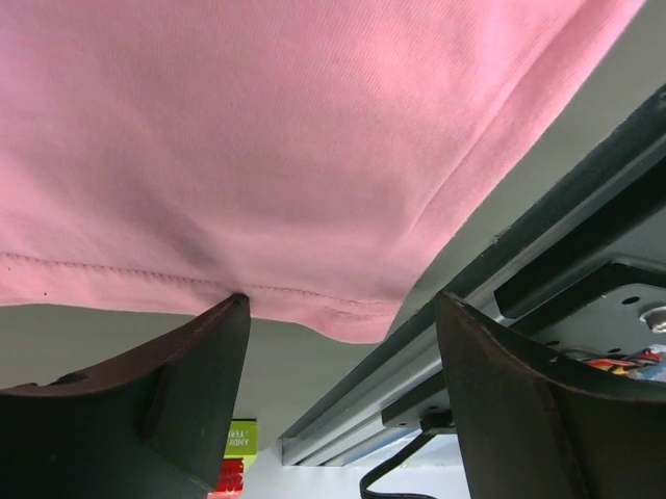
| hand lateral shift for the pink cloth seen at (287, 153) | left: 1.3 centimetres |
